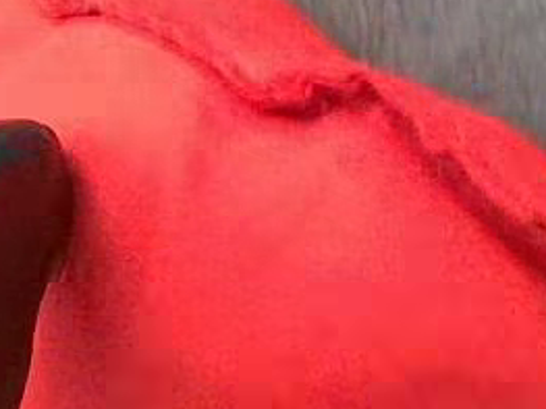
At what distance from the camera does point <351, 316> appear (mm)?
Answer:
Estimated at 89 millimeters.
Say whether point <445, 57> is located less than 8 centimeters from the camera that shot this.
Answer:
nope
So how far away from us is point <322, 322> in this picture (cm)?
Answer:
Looks like 9 centimeters.
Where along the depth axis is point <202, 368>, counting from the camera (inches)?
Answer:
4 inches from the camera.
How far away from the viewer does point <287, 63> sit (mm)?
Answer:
Somewhere near 99 millimeters.
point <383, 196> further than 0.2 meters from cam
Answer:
nope
